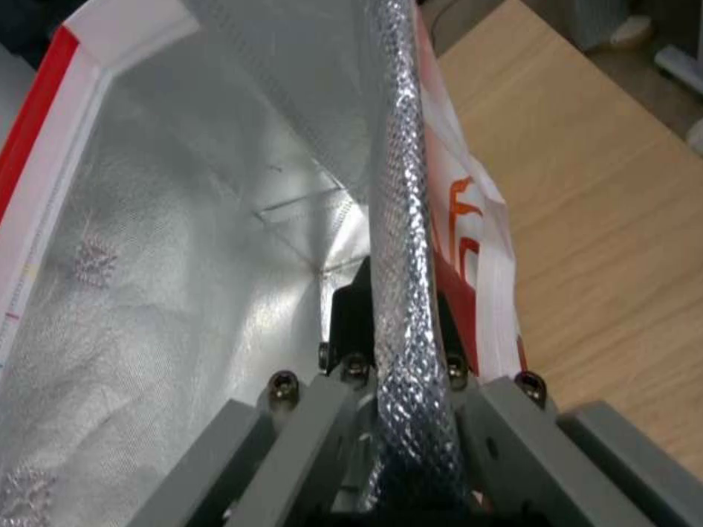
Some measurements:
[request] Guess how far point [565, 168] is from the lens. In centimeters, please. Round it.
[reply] 38 centimeters
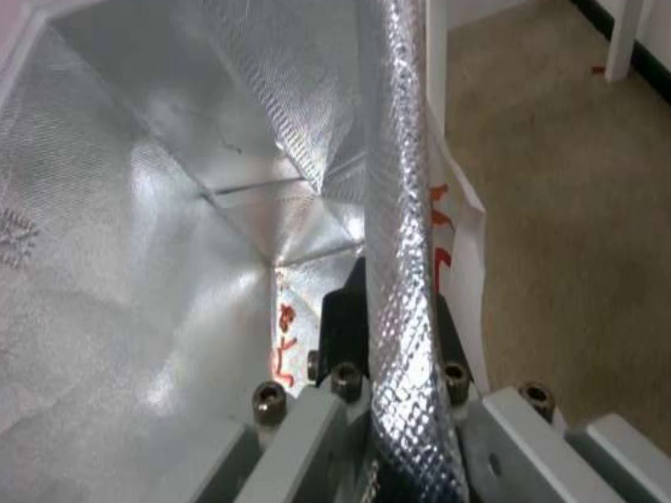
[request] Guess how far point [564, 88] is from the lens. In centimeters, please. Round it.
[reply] 112 centimeters
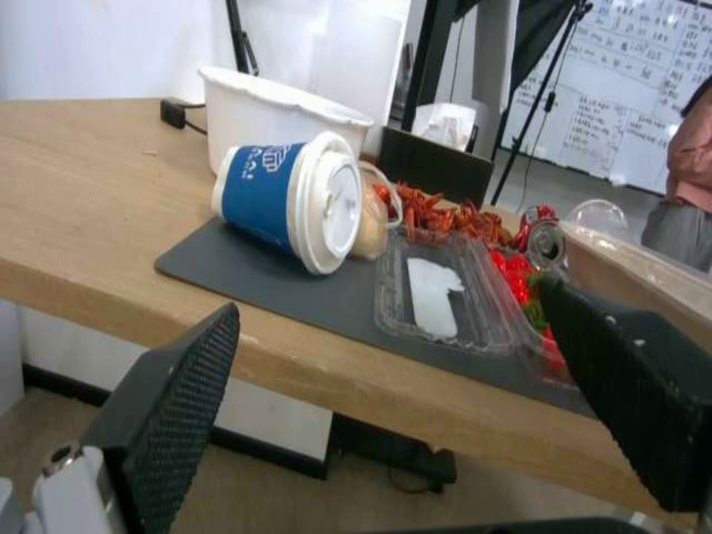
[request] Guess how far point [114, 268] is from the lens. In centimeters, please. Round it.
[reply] 23 centimeters
